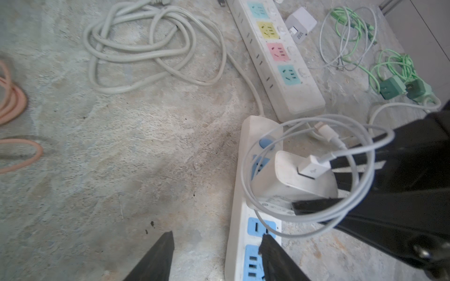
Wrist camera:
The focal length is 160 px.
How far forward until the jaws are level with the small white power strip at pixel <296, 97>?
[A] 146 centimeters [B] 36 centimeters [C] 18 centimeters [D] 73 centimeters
[C] 18 centimeters
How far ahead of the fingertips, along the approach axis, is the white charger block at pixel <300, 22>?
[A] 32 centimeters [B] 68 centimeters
[A] 32 centimeters
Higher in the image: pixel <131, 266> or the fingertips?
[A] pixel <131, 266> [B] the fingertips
[B] the fingertips
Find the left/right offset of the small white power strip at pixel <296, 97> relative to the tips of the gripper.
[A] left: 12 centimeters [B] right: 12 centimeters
[B] right: 12 centimeters
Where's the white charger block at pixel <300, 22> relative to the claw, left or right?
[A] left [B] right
[B] right
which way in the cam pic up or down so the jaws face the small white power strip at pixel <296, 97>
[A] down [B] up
[B] up
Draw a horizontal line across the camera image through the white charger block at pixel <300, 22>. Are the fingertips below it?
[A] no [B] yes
[B] yes
